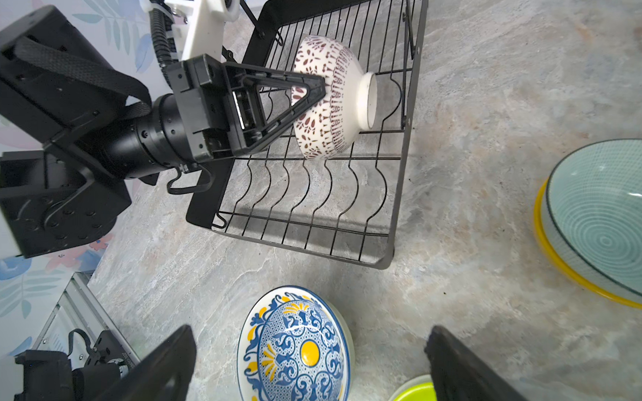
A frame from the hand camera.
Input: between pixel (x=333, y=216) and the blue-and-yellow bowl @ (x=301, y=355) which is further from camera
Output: pixel (x=333, y=216)
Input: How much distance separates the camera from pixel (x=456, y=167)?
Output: approximately 11.8 inches
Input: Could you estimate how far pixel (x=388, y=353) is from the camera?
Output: approximately 10.6 inches
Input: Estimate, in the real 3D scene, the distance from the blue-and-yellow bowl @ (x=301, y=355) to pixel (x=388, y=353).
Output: approximately 3.7 inches
